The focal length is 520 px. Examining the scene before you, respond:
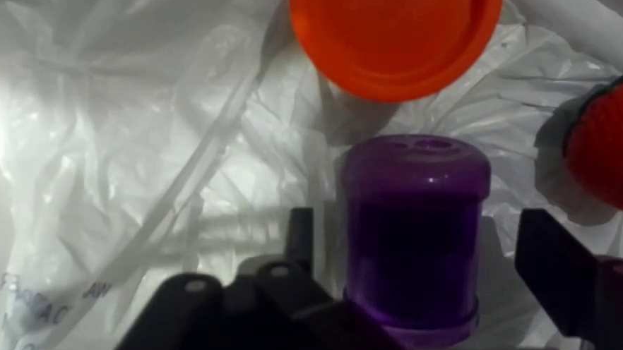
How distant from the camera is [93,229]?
173mm

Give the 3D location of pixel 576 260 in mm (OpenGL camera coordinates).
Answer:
(66, -21, -128)

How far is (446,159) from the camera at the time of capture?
0.146 meters

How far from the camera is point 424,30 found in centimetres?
12.1

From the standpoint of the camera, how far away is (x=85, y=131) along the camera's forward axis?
0.544 ft

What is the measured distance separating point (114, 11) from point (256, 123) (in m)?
0.055

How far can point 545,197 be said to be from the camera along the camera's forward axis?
0.601 feet

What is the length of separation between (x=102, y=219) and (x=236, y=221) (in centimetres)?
4.4

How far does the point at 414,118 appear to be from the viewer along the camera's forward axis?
0.574 feet

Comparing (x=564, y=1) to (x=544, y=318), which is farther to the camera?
(x=544, y=318)

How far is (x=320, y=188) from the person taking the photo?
0.586ft

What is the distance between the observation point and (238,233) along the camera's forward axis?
0.185 metres

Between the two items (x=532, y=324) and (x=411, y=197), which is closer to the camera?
(x=411, y=197)

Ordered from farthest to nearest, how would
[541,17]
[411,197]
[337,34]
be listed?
1. [541,17]
2. [411,197]
3. [337,34]

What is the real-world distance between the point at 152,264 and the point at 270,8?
0.099 m

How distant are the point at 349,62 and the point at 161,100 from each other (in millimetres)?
71

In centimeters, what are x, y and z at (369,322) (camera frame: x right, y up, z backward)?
(1.1, -2.7, -9.5)
